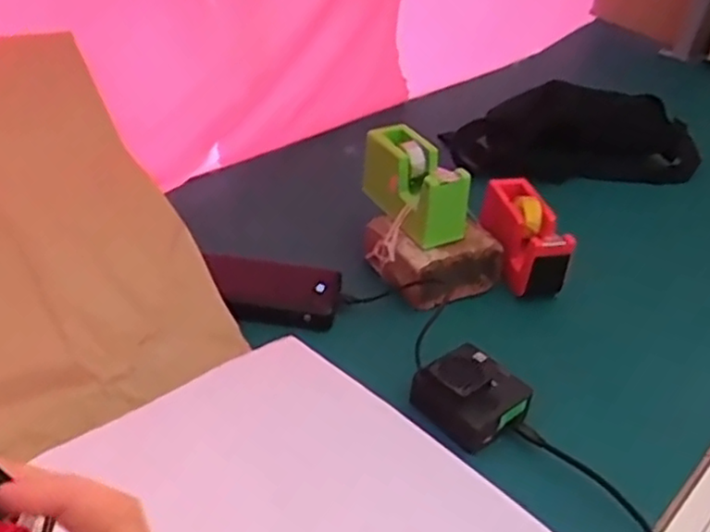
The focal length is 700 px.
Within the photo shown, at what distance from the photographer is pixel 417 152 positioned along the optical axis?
728 millimetres

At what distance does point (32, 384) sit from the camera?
0.554 meters

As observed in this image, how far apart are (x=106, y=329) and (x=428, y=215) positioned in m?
0.328

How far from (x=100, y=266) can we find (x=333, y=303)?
0.728 feet

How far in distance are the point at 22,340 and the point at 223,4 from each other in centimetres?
44.9

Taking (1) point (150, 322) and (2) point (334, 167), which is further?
(2) point (334, 167)

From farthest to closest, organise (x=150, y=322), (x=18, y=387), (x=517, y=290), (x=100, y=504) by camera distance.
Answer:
(x=517, y=290) → (x=150, y=322) → (x=18, y=387) → (x=100, y=504)

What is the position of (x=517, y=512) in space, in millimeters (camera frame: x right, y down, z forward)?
(118, 179, 508)

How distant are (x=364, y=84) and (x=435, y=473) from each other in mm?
645

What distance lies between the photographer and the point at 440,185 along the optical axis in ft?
2.255

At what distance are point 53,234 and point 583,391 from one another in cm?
75.2

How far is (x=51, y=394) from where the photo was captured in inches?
21.94

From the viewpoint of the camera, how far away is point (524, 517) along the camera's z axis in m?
0.505

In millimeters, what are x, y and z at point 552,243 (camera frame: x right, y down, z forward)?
(196, -22, 694)

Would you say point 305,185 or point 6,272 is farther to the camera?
point 305,185

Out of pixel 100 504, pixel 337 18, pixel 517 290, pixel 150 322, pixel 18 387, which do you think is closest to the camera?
pixel 100 504

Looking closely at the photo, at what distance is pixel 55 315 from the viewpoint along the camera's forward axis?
0.566 metres

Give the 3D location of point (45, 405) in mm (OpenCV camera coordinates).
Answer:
(-245, 111, 554)

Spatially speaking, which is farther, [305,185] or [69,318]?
[305,185]

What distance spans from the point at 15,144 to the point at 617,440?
898 millimetres

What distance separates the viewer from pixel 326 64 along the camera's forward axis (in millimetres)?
951

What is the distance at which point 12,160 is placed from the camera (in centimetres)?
58.8

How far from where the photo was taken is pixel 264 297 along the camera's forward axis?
0.715m
